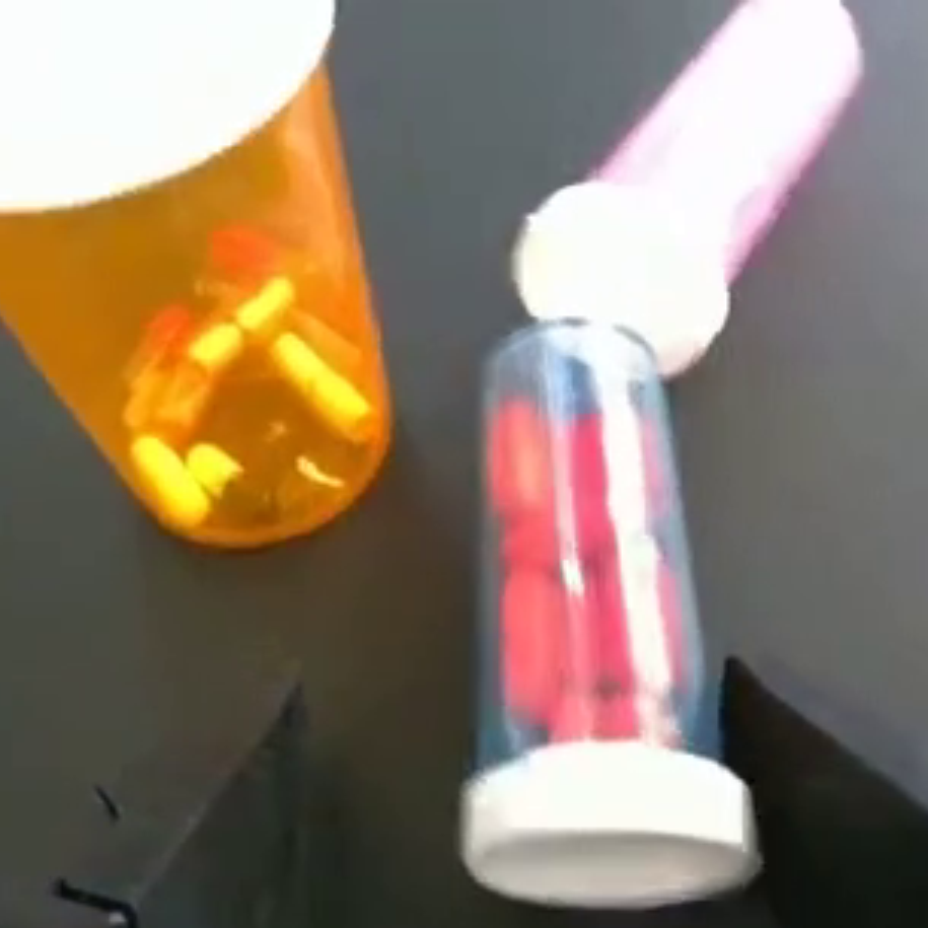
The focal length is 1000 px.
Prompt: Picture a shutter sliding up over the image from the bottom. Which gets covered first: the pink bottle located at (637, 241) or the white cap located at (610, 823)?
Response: the white cap

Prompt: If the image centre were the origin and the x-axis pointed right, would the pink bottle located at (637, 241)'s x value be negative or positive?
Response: positive

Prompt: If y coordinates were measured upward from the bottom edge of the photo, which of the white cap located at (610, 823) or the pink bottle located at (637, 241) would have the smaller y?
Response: the white cap

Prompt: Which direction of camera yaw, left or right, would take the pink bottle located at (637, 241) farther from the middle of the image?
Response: left

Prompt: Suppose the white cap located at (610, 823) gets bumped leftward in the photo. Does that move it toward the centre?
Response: yes

